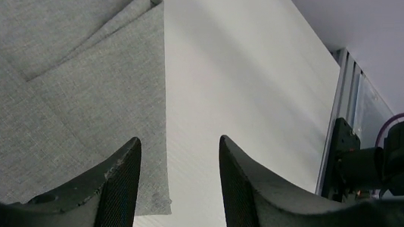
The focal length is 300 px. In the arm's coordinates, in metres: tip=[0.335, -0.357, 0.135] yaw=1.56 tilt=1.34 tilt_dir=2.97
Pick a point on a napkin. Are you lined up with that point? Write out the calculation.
Napkin: pixel (48, 74)
Spot straight below the gripper: (93, 178)
Gap right in the image ≈ -0.050 m
Gap up in the image ≈ 0.078 m
Image right, in the arm's axes = (cos(yaw), sin(yaw)) = (cos(1.56), sin(1.56)) = (0.011, 1.000)
Image up, in the arm's axes = (-sin(yaw), cos(yaw)) = (-1.000, 0.011)
Move = gap right × image right + gap up × image up = -0.050 × (0.011, 1.000) + 0.078 × (-1.000, 0.011) = (-0.079, -0.049) m
Goal = tip + move = (0.335, -0.357) + (-0.079, -0.049) = (0.256, -0.406) m
Distance to move = √((-0.079)² + (-0.049)²) = 0.093 m
Lined up (within 0.02 m)? 0.093 ≥ 0.02, so no
